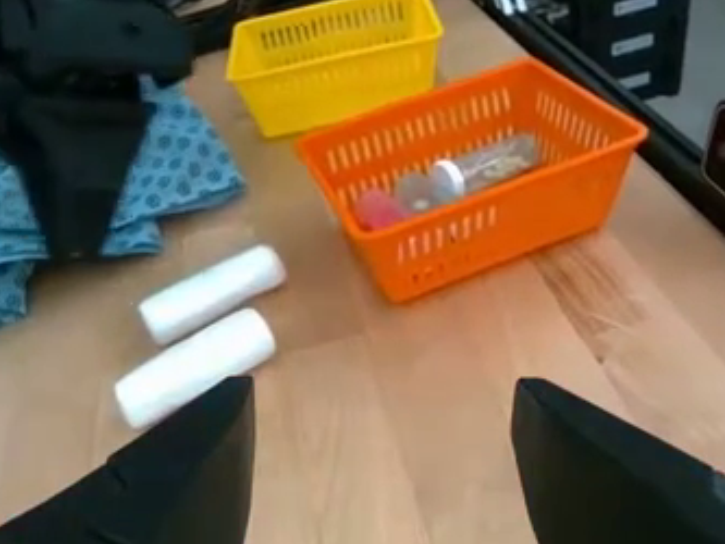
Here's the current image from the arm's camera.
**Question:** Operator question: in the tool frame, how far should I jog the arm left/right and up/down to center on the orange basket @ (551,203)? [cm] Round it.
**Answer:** 11 to the right; 3 down

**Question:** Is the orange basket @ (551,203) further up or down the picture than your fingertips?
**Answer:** up

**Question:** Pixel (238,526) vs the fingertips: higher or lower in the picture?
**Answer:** lower

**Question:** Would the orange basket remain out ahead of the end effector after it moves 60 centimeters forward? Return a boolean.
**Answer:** false

